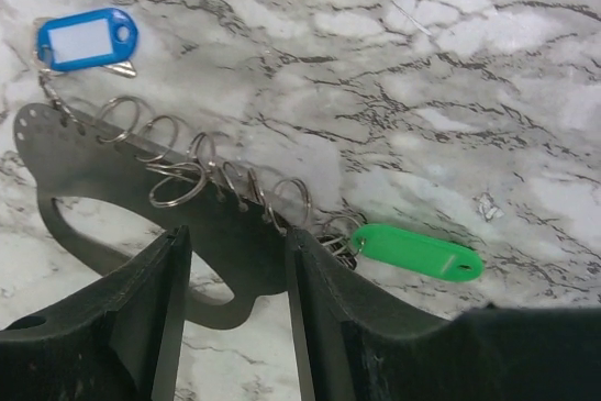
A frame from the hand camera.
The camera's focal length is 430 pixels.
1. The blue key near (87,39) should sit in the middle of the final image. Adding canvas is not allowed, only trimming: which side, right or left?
right
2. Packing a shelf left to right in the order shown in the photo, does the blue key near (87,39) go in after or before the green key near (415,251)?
before
